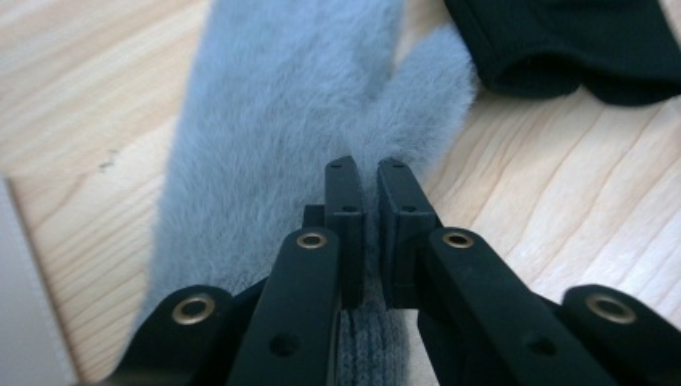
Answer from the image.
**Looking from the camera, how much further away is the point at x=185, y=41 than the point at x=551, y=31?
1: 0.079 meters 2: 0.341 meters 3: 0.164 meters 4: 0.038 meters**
4: 0.038 meters

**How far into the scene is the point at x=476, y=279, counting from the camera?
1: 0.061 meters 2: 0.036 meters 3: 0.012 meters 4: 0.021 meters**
1: 0.061 meters

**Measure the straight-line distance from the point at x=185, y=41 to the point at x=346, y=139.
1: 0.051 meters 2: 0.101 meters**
2: 0.101 meters

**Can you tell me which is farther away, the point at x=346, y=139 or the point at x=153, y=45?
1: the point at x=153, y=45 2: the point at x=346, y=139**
1: the point at x=153, y=45

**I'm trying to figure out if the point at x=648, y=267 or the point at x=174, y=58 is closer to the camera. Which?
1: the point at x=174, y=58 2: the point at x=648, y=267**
2: the point at x=648, y=267

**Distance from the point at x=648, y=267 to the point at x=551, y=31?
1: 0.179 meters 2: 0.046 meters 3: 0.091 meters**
3: 0.091 meters

